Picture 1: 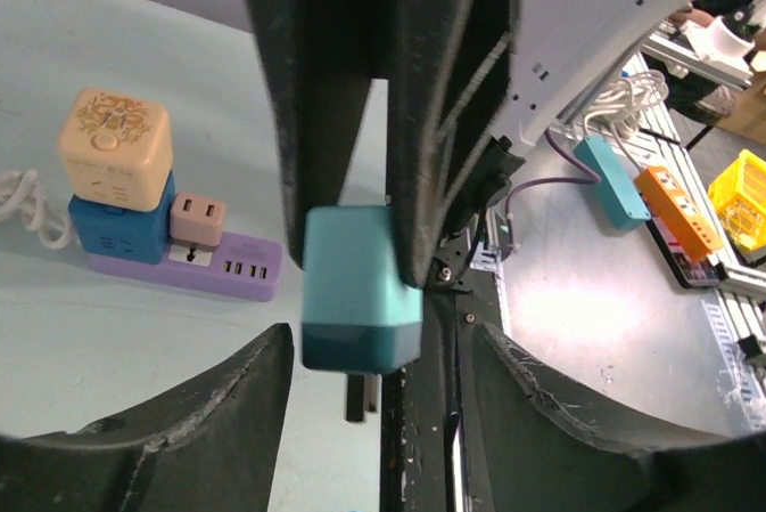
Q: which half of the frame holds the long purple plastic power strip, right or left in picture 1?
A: left
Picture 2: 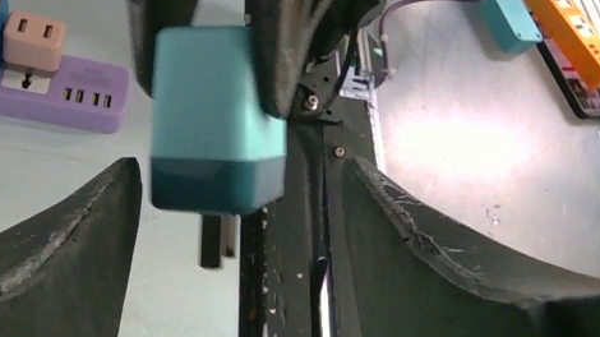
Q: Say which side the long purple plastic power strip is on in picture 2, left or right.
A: left
